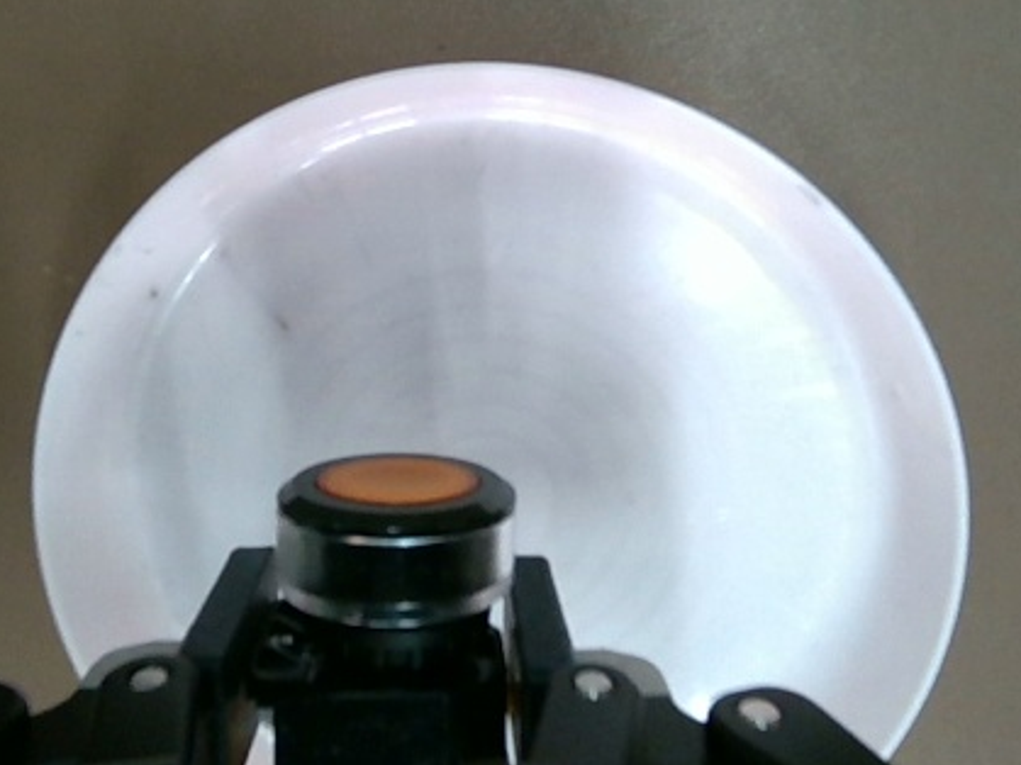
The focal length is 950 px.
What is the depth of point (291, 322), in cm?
19.3
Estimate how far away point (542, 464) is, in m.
0.195
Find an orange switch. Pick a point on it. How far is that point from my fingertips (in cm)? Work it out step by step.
Where the fingertips would meet: at (397, 610), depth ~ 16.4 cm
Orange switch: at (395, 564), depth ~ 13.1 cm
Forward = object depth - fingertip depth = 13.1 - 16.4 = -3.3 cm
Right of the fingertips ~ 0.2 cm
Down from the fingertips ~ -1.8 cm
Total distance = sqrt(forward**2 + right**2 + down**2) = sqrt((-3.3)**2 + 0.2**2 + (-1.8)**2) = 3.8 cm
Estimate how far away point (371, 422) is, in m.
0.196
